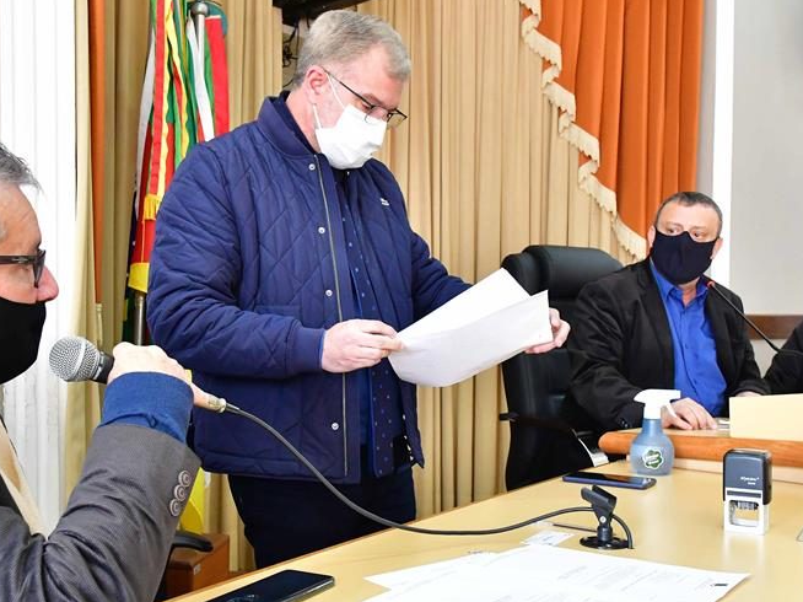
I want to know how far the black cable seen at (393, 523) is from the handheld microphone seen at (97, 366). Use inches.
19.3 in

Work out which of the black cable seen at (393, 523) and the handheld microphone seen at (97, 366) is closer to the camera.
the handheld microphone

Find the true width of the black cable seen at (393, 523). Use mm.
7 mm

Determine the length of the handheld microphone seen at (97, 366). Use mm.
222 mm

